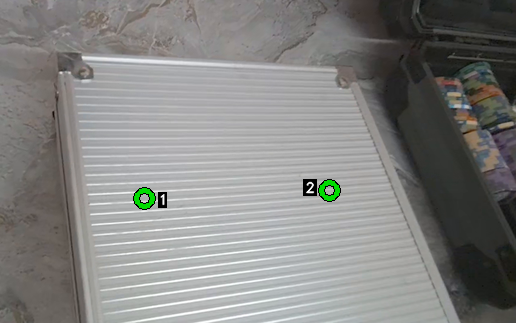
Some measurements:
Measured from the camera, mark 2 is 0.249 m away.
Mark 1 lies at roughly 0.192 m from the camera.
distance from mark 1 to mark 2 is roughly 0.111 m
